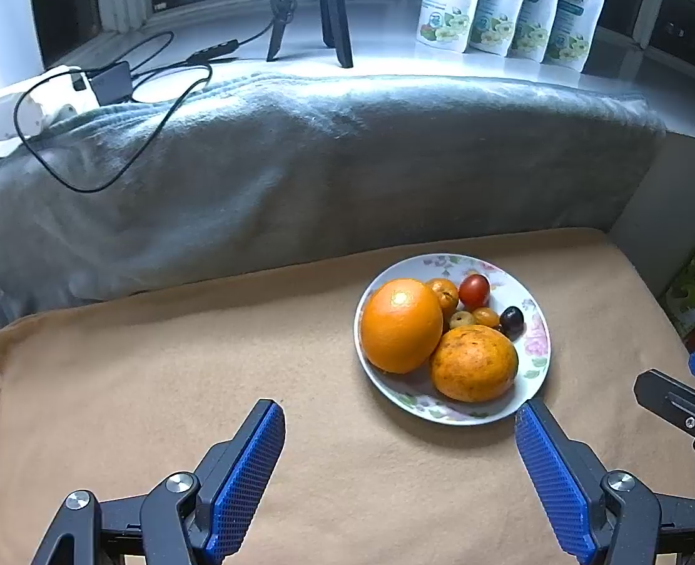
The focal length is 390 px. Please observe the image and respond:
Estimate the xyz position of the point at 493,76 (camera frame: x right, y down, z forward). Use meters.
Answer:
(0.150, -0.228, 0.355)

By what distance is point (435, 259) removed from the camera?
38.1cm

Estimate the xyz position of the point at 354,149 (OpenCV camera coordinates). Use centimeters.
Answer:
(0.4, -11.0, 30.6)

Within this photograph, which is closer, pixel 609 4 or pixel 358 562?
pixel 358 562

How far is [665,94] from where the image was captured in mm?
459

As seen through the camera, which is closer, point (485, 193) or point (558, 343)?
point (558, 343)

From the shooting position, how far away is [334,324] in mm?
367

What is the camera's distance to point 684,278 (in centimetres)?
58.8

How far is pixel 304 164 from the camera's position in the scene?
0.304 m

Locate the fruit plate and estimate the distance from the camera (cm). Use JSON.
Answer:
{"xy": [533, 382], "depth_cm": 29.0}

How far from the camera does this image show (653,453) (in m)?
0.252

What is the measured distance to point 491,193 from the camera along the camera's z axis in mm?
374

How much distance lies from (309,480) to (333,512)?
3.1 cm

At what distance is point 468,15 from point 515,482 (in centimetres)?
50.2

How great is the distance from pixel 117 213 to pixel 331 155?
0.197 meters

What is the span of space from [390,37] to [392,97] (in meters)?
0.243

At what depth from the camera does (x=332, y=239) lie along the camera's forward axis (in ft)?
1.223

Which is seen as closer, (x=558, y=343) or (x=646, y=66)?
(x=558, y=343)
